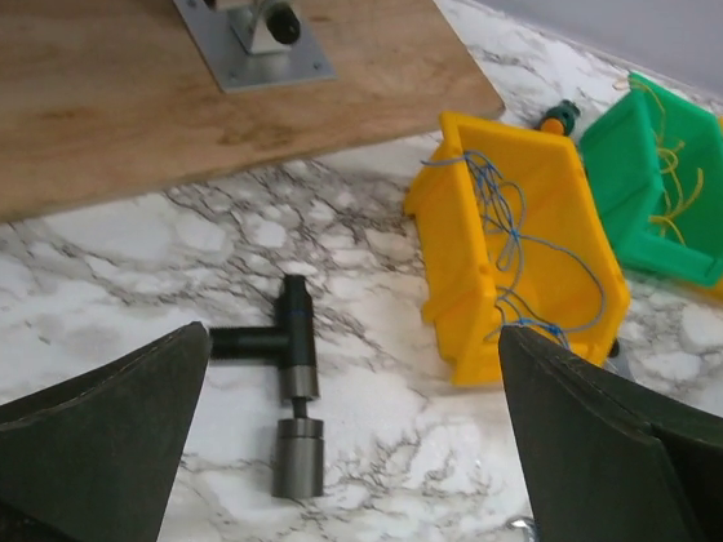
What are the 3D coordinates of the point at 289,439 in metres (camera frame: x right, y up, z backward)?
(-0.038, -0.089, -0.266)

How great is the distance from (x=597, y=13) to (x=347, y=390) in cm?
57.7

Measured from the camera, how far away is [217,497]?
265 millimetres

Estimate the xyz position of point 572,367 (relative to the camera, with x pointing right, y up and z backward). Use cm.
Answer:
(4.5, -2.0, -10.5)

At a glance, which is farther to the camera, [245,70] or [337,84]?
[337,84]

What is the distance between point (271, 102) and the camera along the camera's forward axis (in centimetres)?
38.2

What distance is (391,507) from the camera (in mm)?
295

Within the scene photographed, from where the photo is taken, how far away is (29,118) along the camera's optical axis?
30.7 centimetres

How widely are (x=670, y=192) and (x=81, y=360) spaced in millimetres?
531

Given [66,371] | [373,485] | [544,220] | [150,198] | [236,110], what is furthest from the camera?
[544,220]

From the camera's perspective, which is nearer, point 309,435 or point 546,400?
point 546,400

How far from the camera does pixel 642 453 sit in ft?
0.230

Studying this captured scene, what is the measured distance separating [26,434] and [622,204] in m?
0.467

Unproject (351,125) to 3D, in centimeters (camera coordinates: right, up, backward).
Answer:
(-0.7, 11.5, -40.3)

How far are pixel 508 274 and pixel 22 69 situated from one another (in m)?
0.359

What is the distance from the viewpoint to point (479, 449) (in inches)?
13.07

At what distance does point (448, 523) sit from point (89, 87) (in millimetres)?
357

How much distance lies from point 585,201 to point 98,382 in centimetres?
35.0

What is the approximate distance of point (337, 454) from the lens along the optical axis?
0.976 ft

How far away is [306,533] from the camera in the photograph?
273 millimetres

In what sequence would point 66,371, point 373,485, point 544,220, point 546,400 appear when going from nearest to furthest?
1. point 546,400
2. point 66,371
3. point 373,485
4. point 544,220

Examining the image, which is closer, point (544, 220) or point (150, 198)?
point (150, 198)

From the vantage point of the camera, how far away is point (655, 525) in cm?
6.7
